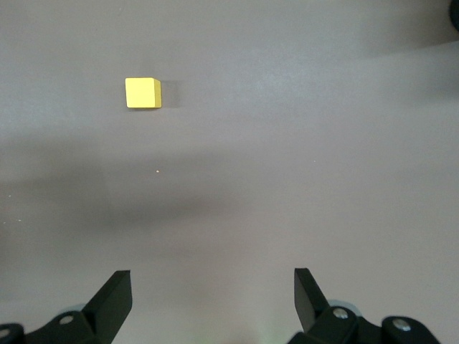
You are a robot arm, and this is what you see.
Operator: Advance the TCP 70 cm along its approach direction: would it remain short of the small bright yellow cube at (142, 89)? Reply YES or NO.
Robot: NO
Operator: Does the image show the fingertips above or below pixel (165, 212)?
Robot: The fingertips appear below pixel (165, 212) in the image.
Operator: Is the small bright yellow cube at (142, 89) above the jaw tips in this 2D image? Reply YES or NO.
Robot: YES.
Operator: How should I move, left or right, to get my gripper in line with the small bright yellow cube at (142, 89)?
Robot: Looks like left.
